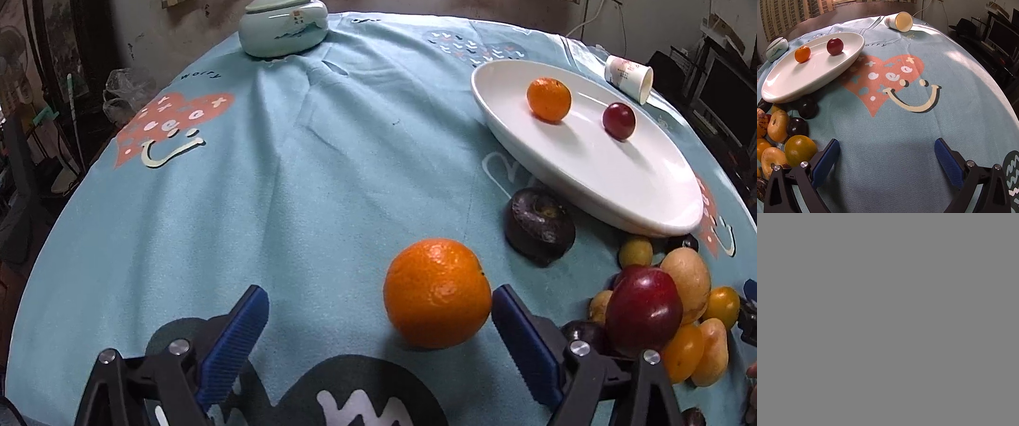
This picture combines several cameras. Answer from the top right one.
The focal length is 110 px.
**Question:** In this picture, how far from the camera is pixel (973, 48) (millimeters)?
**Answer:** around 640 mm

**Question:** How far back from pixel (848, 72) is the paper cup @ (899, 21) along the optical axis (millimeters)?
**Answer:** around 103 mm

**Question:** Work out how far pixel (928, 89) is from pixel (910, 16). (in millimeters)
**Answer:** around 301 mm

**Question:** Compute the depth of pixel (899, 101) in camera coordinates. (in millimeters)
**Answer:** around 140 mm

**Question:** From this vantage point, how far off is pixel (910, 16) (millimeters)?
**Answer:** around 281 mm

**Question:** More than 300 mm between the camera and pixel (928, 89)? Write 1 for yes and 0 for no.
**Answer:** 0

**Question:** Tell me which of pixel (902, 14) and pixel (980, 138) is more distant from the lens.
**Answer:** pixel (902, 14)

